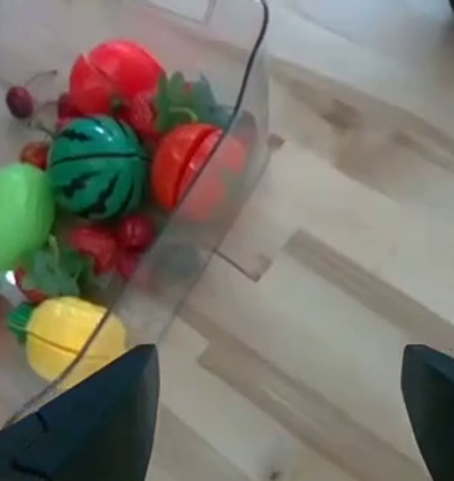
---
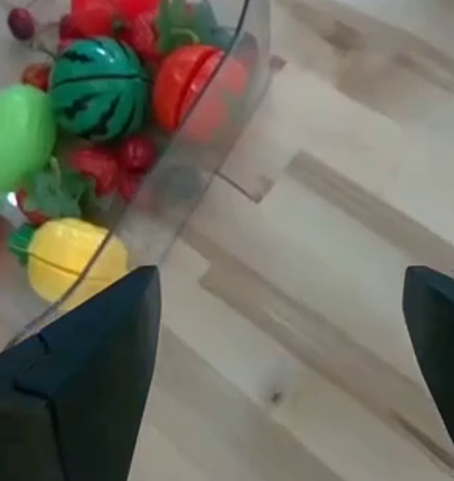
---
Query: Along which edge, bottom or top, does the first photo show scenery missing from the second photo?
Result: top
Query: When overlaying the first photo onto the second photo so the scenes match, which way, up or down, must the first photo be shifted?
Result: up
